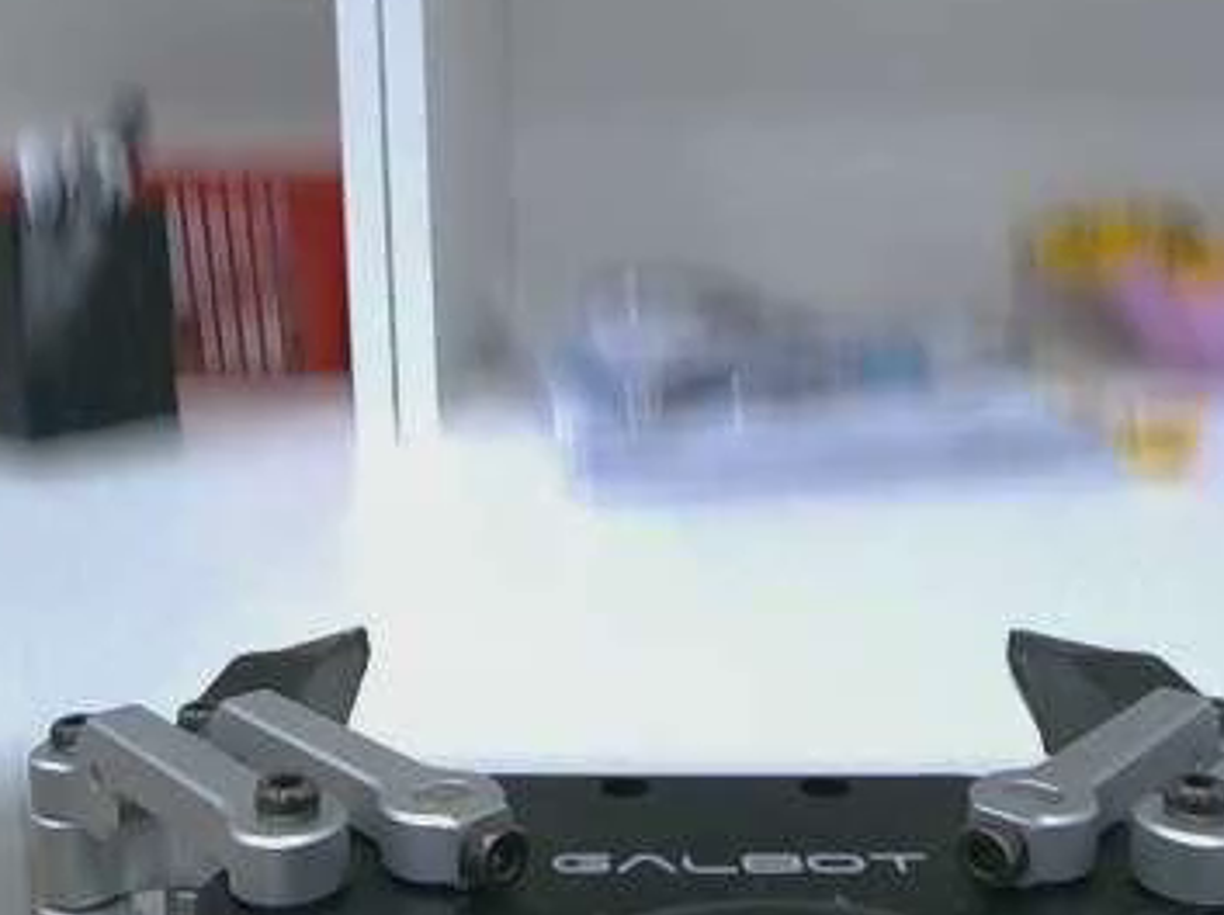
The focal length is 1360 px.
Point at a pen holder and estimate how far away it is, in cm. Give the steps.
Position in the image: (53, 310)
Edges: (50, 227), (59, 434)
Span in pixels = √((59 − 50)² + (434 − 227)²) = 207 px
True span ≈ 8.5 cm
Depth = focal length × true span ÷ span in pixels = 1360 × 8.5 ÷ 207 = 55.8 cm
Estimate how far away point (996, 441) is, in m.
0.52
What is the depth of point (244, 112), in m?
0.82
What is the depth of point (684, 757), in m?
0.30
